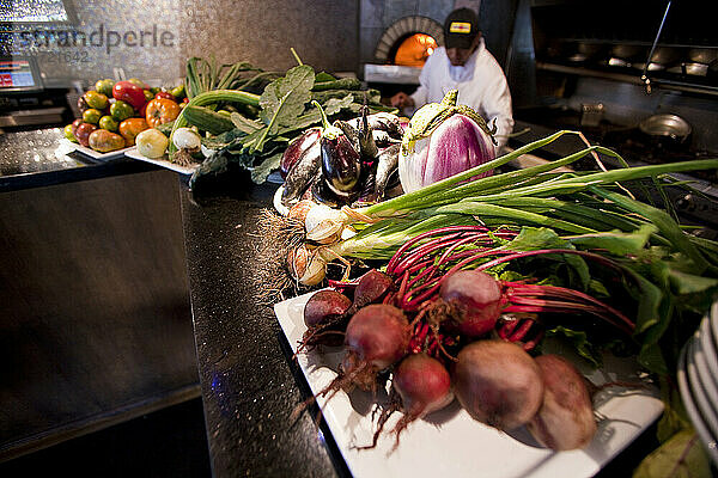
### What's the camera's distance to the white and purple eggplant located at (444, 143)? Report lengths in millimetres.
606

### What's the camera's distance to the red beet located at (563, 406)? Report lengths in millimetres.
361

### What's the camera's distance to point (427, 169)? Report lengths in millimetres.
618

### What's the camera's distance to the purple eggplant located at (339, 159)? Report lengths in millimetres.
644

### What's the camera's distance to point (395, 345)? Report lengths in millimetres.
376

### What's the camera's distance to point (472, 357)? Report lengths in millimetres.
375

